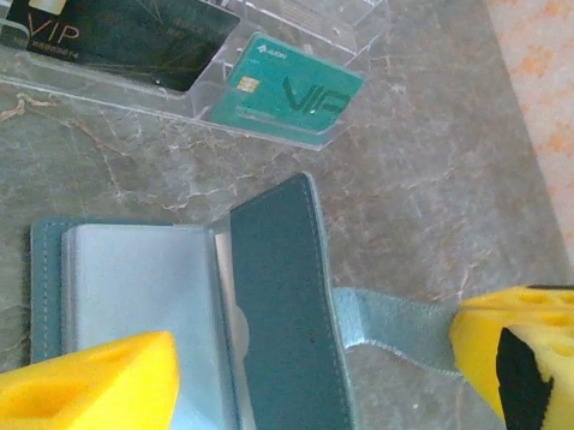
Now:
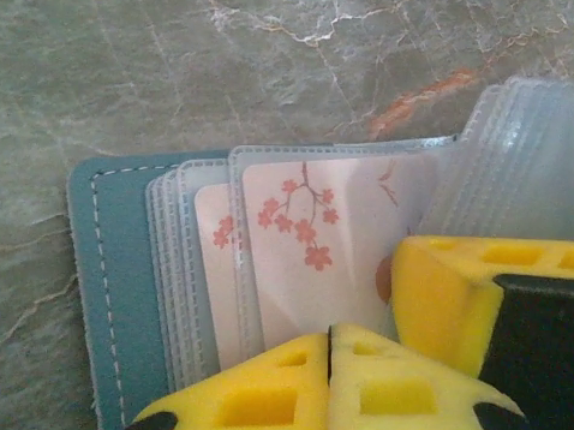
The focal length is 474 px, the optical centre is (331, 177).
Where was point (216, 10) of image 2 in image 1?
[119, 192]
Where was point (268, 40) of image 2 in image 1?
[147, 208]
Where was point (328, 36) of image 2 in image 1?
[184, 205]
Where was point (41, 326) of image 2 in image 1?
[1, 364]
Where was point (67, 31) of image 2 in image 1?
[35, 205]
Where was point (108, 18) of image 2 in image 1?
[58, 197]
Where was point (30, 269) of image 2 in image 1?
out of view
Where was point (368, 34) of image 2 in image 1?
[209, 203]
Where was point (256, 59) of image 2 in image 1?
[138, 219]
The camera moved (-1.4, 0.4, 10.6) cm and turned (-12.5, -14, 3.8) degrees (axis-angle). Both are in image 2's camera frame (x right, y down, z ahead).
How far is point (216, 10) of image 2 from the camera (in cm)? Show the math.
In image 1: (119, 192)
Lens distortion: small
Without the rotation = (119, 192) rotated by (12.5, 14, -3.8) degrees = (243, 99)
Disparity in y = 99 - 10 = 89 px
Pixels from centre = 99 - 177 = -78 px
Depth = (focal length * move down - pixels from centre * move ahead) / disparity = (474 * 0.4 - (-78) * 10.6) / 89 = (189.6 - (-826.8)) / 89 = 1016.4 / 89 = 11.4 cm
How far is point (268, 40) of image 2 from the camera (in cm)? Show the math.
In image 1: (147, 208)
Lens distortion: small
Without the rotation = (147, 208) rotated by (12.5, 14, -3.8) degrees = (269, 113)
Disparity in y = 113 - 40 = 73 px
Pixels from centre = 113 - 177 = -64 px
Depth = (focal length * move down - pixels from centre * move ahead) / disparity = (474 * 0.4 - (-64) * 10.6) / 73 = (189.6 - (-678.4)) / 73 = 868 / 73 = 11.9 cm
